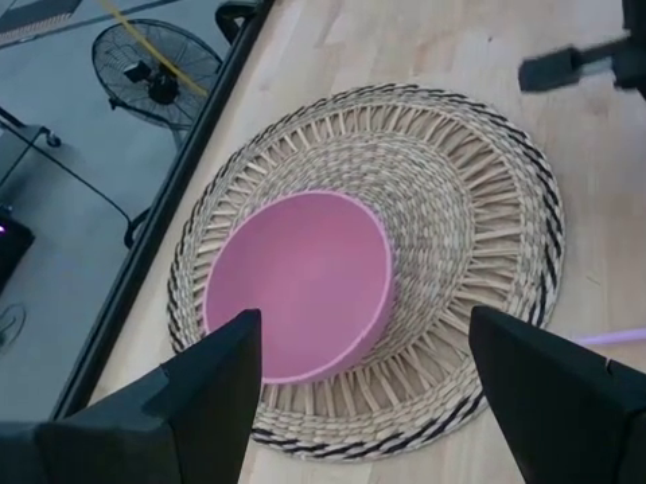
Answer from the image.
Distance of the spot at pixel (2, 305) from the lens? 2.05 meters
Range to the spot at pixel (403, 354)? 0.33 meters
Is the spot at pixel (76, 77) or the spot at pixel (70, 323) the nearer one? the spot at pixel (70, 323)
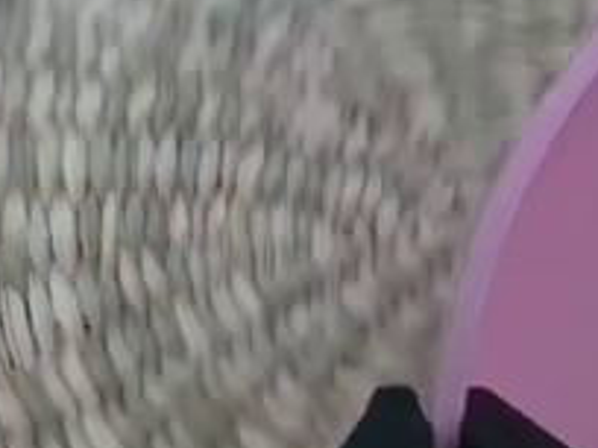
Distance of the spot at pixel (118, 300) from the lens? 0.17 meters
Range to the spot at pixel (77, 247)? 0.17 meters
